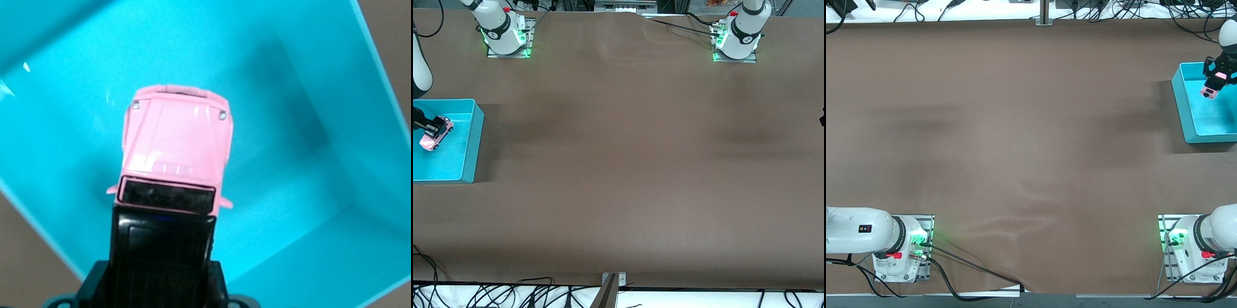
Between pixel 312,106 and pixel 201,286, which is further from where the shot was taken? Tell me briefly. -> Pixel 312,106, by depth.
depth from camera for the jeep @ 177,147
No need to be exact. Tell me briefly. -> Somewhere near 144 mm.
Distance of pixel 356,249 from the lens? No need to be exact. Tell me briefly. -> 275 mm from the camera.
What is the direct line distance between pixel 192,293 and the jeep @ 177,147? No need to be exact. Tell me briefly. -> Around 63 mm, point to point.
